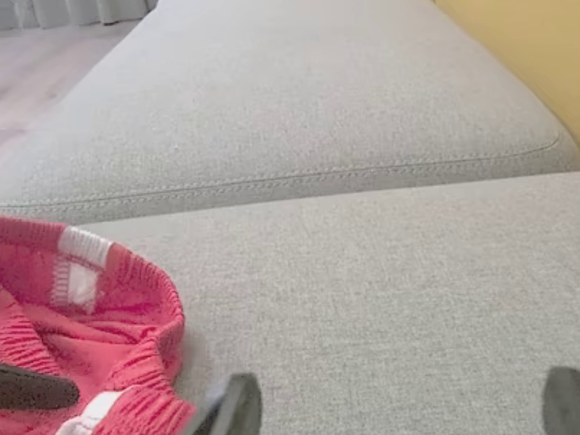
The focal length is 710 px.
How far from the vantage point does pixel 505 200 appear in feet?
1.367

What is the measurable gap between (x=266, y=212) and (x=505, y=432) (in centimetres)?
24.8

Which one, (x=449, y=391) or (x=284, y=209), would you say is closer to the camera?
(x=449, y=391)

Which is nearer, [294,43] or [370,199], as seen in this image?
[370,199]

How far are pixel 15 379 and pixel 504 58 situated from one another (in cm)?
85.3

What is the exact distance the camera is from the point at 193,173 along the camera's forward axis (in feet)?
2.072

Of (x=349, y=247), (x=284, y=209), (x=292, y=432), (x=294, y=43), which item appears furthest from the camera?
(x=294, y=43)

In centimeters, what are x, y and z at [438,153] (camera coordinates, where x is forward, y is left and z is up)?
(61.6, -12.8, 5.5)

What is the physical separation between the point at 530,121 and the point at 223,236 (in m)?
0.375

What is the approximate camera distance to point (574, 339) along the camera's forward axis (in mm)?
270

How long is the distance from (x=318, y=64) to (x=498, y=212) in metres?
0.452

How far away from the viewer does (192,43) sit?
1.002 meters

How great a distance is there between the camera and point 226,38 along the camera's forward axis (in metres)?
1.006

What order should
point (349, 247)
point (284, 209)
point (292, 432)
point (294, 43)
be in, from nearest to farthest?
point (292, 432)
point (349, 247)
point (284, 209)
point (294, 43)

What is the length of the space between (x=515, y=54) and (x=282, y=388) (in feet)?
2.466

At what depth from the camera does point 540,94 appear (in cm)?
79.9

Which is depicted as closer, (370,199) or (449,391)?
(449,391)

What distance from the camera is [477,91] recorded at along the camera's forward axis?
71.7cm

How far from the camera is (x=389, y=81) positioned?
74.0 centimetres

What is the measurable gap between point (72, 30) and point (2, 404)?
3.656m

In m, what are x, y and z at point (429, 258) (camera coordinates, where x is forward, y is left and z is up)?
(0.348, -0.069, -0.020)

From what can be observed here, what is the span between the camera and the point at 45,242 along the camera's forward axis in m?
0.304

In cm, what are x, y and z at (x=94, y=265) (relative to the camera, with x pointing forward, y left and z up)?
(30.5, 7.9, -2.1)
